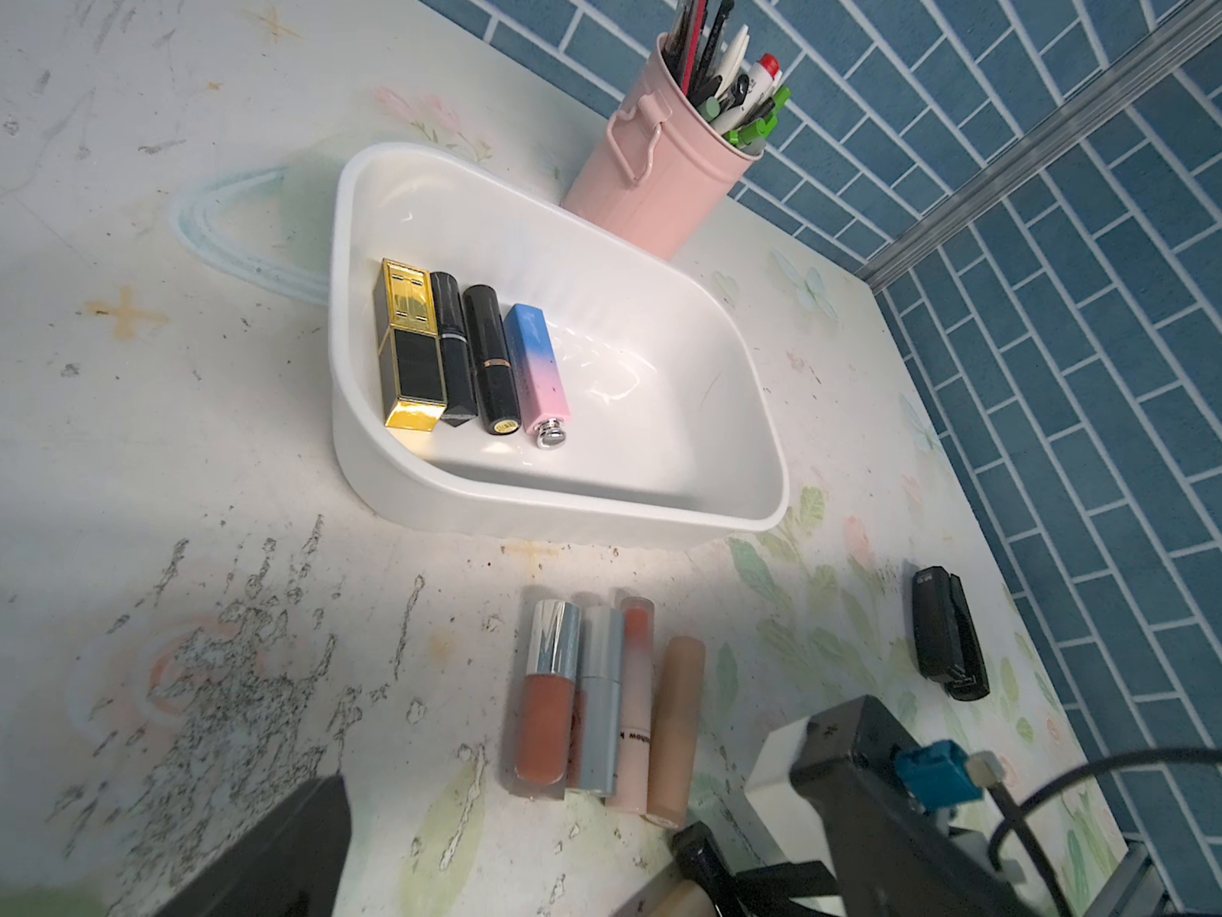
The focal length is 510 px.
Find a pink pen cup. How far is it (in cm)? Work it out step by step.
Location: (660, 173)
Opposite edges: (610, 119), (729, 191)
Size in pixels = √((729 − 610)² + (191 − 119)²) = 139 px
Real size ≈ 8.9 cm
Distance from the camera = focal length × real size ÷ size in pixels = 510 × 8.9 ÷ 139 = 32.7 cm
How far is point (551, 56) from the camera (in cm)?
47.6
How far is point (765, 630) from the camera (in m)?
0.338
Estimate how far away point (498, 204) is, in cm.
25.8
